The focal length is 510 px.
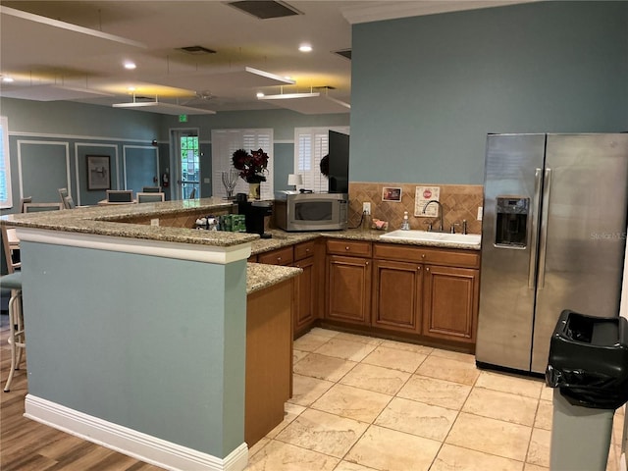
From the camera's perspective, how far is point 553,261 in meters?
3.52

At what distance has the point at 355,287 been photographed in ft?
14.6

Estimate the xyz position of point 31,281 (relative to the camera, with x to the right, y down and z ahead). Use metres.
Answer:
(-1.58, 0.26, 2.86)

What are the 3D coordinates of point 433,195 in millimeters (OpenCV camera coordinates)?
(1070, -357, 4578)

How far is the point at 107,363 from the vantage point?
265 centimetres

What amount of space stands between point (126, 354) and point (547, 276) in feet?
9.06

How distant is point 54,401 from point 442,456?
216cm

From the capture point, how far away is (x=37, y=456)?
101 inches

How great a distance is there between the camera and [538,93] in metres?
4.09

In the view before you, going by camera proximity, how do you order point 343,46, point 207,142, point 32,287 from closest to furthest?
point 32,287, point 343,46, point 207,142

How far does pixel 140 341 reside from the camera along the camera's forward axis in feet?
8.29

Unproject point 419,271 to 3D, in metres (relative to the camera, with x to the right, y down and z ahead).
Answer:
(0.86, 0.29, 4.16)

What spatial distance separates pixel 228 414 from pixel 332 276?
7.49 feet

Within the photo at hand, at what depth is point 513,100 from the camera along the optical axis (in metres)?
4.18

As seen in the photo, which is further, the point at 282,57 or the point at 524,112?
the point at 282,57

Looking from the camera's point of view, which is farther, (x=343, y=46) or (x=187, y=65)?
(x=187, y=65)

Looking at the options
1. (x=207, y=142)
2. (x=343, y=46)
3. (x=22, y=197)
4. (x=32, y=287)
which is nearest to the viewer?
(x=32, y=287)

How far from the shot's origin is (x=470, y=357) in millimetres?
4082

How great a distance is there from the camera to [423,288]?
13.6 ft

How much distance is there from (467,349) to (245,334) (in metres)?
2.37

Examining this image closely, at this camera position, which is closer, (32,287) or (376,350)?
(32,287)

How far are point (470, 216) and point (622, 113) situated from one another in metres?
1.36

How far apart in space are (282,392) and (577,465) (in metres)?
1.54
